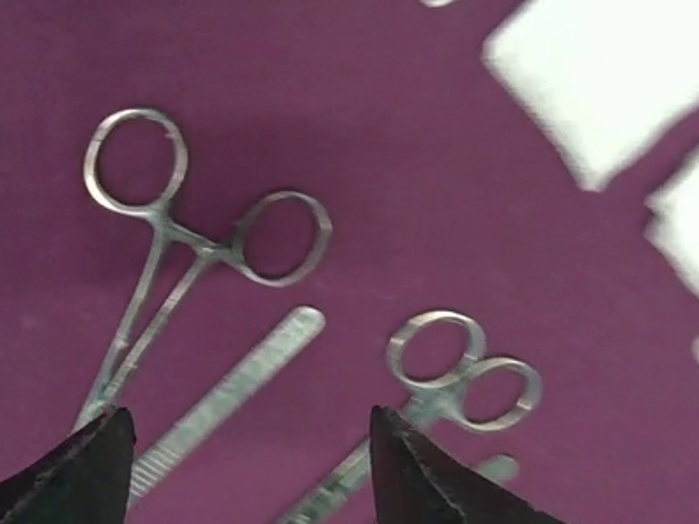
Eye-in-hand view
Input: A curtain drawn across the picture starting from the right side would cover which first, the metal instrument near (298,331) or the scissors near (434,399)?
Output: the scissors
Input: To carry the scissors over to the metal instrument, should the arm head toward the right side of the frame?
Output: no
